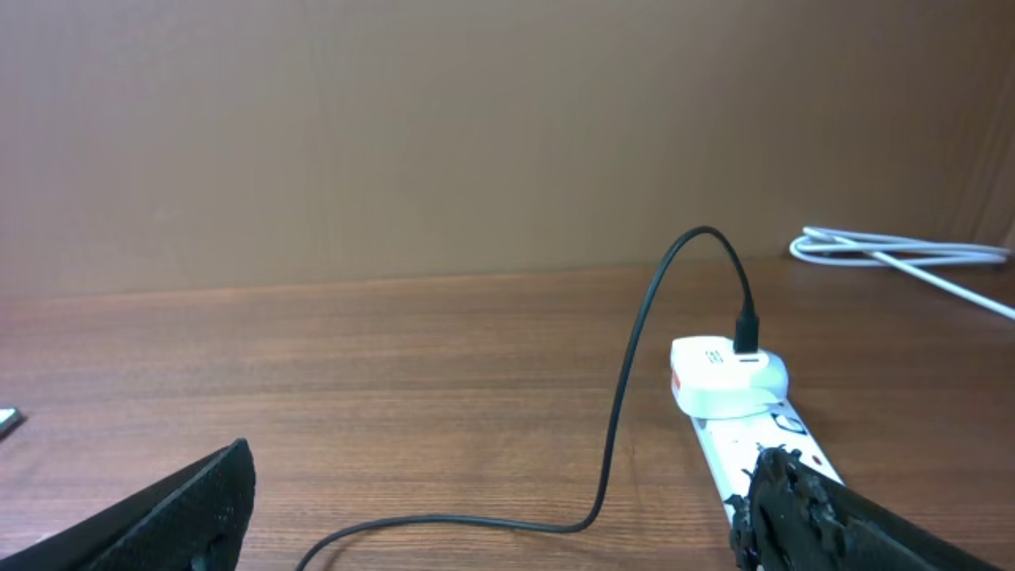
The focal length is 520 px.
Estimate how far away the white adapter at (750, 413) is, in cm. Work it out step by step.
Actual span ≈ 6.0 cm
Edge pixels: (698, 438), (785, 398)
Apparent span = sqrt((785 - 698)^2 + (438 - 398)^2) = 96 px
Depth = focal length * actual span / apparent span = 520 * 6.0 / 96 = 32.5 cm
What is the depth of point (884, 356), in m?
0.42
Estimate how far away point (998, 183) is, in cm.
56.5
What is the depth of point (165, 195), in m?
0.62
